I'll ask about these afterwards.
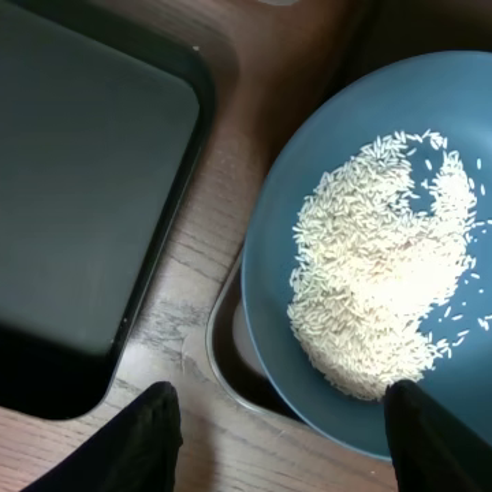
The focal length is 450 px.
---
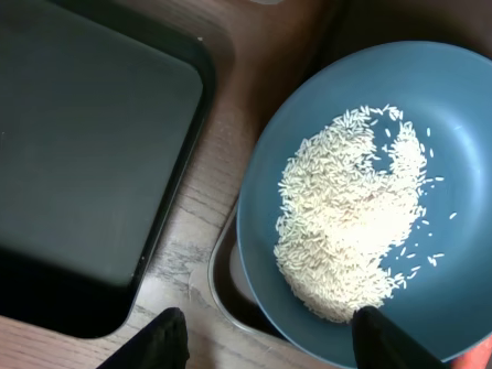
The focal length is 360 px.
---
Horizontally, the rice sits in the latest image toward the right.
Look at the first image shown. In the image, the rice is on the right.
